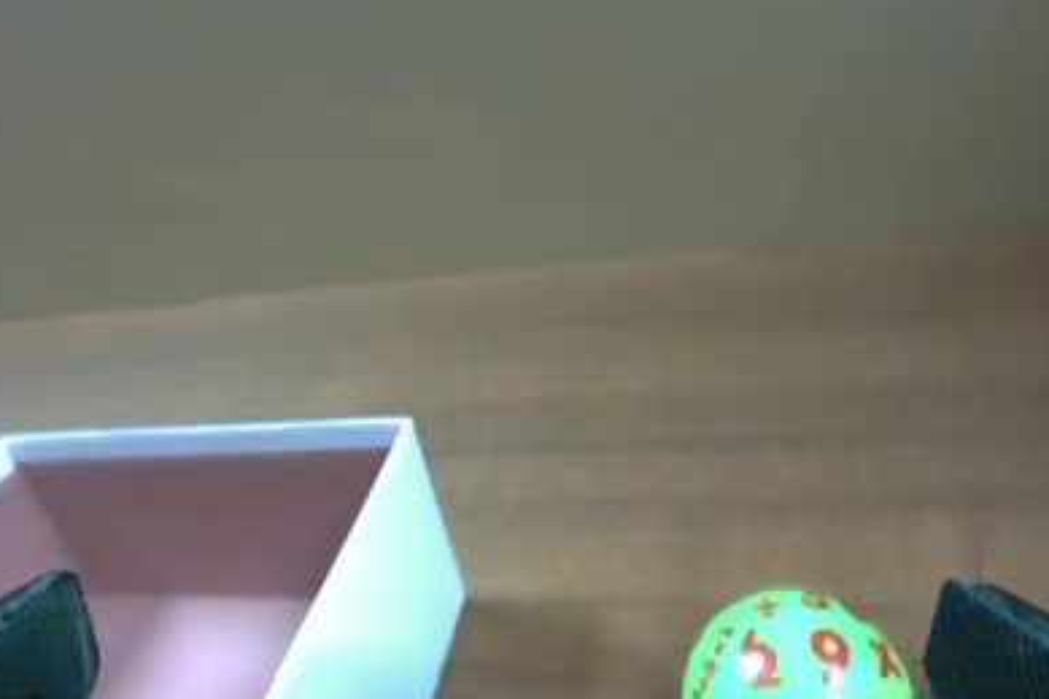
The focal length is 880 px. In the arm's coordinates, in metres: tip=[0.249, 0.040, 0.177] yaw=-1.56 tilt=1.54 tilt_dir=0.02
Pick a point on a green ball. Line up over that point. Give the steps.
Green ball: pixel (796, 692)
Spot straight below the gripper: below the image
Gap right in the image ~ 0.044 m
Gap up in the image ~ 0.089 m
Image right, in the arm's axes = (cos(yaw), sin(yaw)) = (cos(-1.56), sin(-1.56)) = (0.011, -1.000)
Image up, in the arm's axes = (-sin(yaw), cos(yaw)) = (1.000, 0.011)
Move = gap right * image right + gap up * image up = 0.044 * (0.011, -1.000) + 0.089 * (1.000, 0.011) = (0.089, -0.043) m
Goal = tip + move = (0.249, 0.040) + (0.089, -0.043) = (0.338, -0.003) m
Distance to move = sqrt(0.089**2 + (-0.043)**2) = 0.099 m
Already lined up (within 0.02 m)? 0.099 >= 0.02, so no
